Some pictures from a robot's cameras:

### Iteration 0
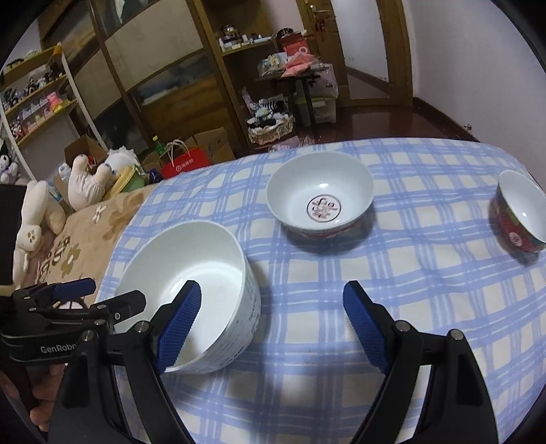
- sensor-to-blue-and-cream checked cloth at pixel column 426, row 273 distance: 152 millimetres
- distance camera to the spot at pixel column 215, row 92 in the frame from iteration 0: 1067 millimetres

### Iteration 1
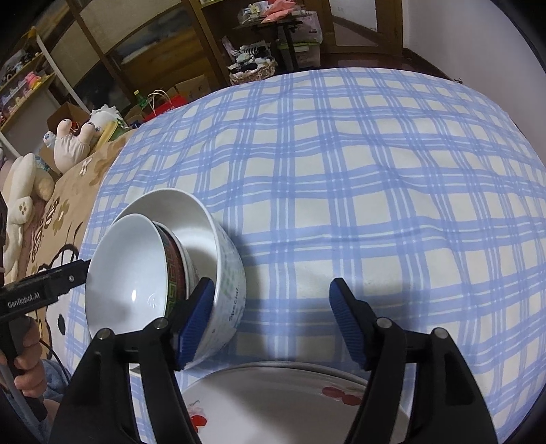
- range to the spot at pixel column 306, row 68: 1160 millimetres
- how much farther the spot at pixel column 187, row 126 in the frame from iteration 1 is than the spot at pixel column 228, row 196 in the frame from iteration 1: 97 millimetres

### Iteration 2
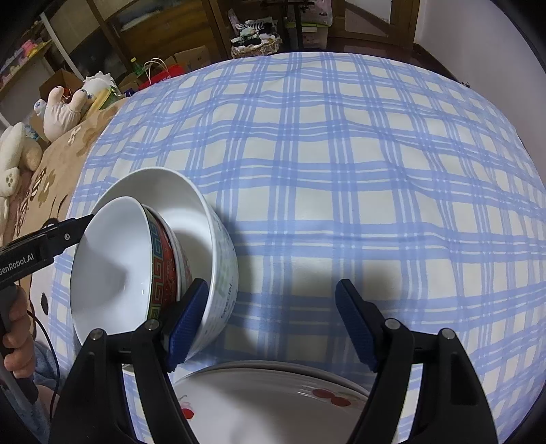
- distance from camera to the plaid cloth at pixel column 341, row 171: 168 millimetres
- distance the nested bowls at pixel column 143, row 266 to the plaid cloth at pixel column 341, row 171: 177 millimetres
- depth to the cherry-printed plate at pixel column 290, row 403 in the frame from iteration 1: 106 millimetres
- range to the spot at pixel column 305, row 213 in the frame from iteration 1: 174 millimetres
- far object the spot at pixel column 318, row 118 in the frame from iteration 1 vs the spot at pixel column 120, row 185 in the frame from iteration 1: the spot at pixel column 120, row 185 in the frame from iteration 1
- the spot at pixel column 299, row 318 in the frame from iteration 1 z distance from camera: 142 millimetres
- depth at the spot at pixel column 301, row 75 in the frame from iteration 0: 872 millimetres
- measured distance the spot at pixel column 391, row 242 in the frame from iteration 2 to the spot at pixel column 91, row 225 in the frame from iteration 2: 225 millimetres
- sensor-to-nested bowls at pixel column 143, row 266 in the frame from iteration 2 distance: 135 millimetres
